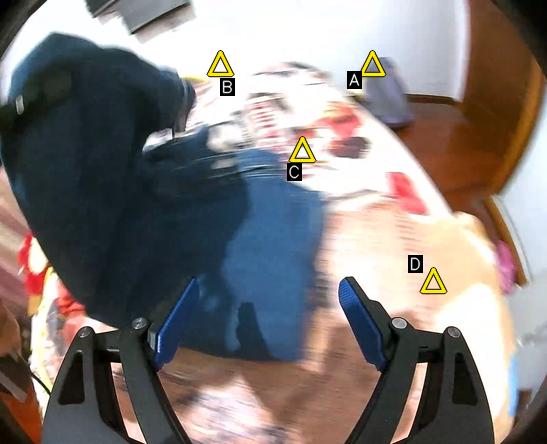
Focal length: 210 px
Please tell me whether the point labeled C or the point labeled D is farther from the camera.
point labeled C
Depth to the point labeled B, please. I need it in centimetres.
98.1
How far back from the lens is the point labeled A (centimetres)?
90.2
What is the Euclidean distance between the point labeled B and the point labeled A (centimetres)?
95.4
